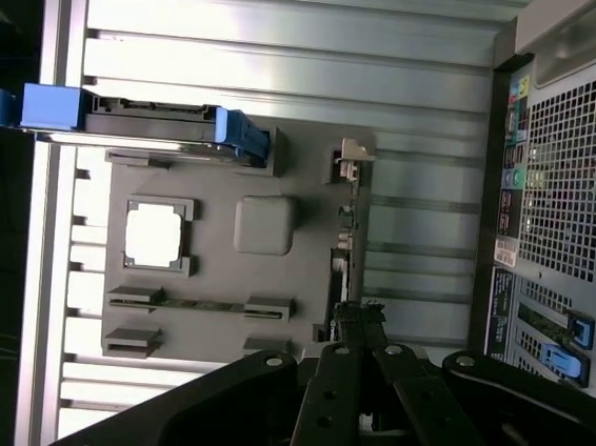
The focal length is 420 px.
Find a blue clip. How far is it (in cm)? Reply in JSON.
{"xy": [237, 133], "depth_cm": 20.0}
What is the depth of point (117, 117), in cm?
19.7
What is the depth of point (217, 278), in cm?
34.9
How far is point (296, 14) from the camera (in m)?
0.350
